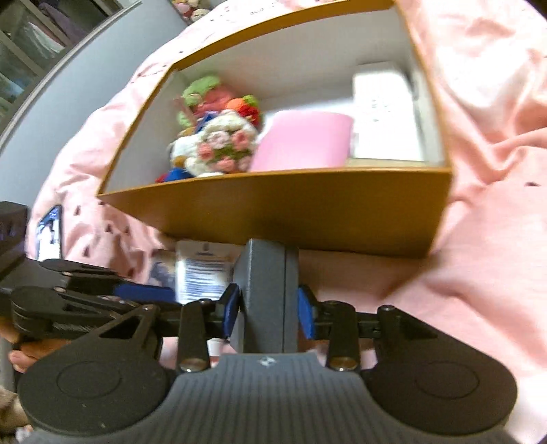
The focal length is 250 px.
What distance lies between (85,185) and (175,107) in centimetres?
16.3

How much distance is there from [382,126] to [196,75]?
0.257 m

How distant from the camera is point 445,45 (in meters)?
0.174

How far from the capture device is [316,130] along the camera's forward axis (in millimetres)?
191

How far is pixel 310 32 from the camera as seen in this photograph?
0.689ft

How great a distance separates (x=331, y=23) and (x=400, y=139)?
0.472ft

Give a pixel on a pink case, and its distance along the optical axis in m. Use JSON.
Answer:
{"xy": [304, 143], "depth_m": 0.191}

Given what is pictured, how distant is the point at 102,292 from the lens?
198 millimetres

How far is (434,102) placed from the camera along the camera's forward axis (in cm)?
9.1

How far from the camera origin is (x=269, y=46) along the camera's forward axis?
0.781 feet

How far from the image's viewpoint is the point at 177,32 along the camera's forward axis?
1.538 meters

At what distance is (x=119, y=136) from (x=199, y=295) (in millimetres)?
302

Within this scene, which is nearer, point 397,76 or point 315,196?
point 315,196

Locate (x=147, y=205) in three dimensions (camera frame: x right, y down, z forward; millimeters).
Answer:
(-106, -22, 206)

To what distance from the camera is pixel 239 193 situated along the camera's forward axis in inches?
5.68

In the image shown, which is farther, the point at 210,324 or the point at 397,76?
the point at 397,76

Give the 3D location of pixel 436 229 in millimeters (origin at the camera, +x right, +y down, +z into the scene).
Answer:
(95, -1, 122)

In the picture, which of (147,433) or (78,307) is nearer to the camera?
(147,433)

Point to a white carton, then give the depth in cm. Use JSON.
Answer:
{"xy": [386, 120], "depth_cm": 19.3}
